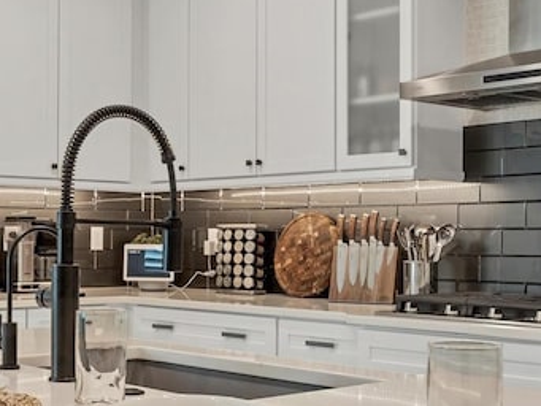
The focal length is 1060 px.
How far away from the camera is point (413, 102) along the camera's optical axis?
13.3 ft

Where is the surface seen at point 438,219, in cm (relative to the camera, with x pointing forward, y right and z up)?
(432, 67, -7)

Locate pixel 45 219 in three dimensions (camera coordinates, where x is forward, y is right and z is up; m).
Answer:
(5.16, -1.10, -0.08)

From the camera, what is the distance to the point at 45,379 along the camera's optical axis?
1846 millimetres

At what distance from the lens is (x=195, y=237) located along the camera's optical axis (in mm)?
5418

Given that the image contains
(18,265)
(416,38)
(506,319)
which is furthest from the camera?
(18,265)

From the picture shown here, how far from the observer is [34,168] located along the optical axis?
4.75 meters

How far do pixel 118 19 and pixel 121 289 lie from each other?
1319 millimetres

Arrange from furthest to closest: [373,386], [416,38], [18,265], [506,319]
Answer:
[18,265], [416,38], [506,319], [373,386]

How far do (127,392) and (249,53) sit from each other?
3.11 meters

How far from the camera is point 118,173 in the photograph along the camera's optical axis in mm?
5070

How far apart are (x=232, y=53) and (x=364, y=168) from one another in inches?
37.4

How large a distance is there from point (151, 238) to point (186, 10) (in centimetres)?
111

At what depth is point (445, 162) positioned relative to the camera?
4.16 metres

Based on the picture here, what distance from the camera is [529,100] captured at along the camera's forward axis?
156 inches

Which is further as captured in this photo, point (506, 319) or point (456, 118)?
point (456, 118)

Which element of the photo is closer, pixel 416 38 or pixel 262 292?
pixel 416 38

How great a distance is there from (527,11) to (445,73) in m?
0.39

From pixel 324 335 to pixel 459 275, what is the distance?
664 mm

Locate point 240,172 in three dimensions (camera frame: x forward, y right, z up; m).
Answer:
(4.68, -0.13, 0.14)

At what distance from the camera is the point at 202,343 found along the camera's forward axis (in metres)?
4.37

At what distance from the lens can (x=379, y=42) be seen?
4.20 meters

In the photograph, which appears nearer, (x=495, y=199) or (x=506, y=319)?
(x=506, y=319)
